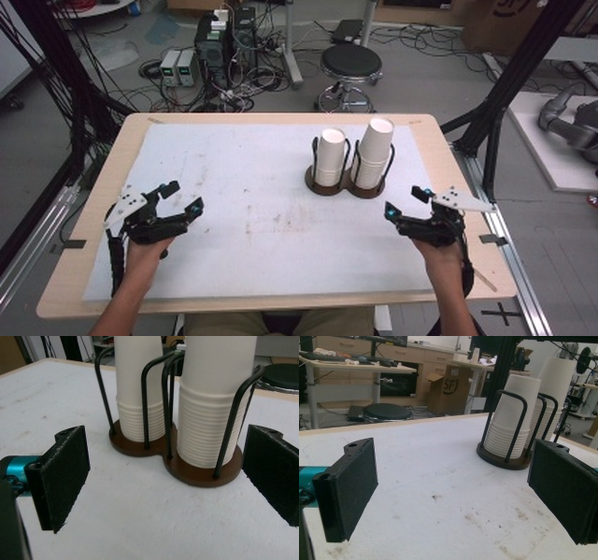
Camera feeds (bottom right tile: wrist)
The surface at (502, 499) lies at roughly twenty-nine centimetres from the camera.
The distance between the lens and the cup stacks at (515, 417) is thirty-six centimetres.
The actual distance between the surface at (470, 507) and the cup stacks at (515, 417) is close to eighteen centimetres.
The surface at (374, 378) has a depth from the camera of one hundred ninety-four centimetres.
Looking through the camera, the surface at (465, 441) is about forty-seven centimetres away.
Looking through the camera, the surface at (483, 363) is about two hundred fifty-eight centimetres away.
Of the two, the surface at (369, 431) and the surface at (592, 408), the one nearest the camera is the surface at (369, 431).
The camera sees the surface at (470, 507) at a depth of twenty-seven centimetres.
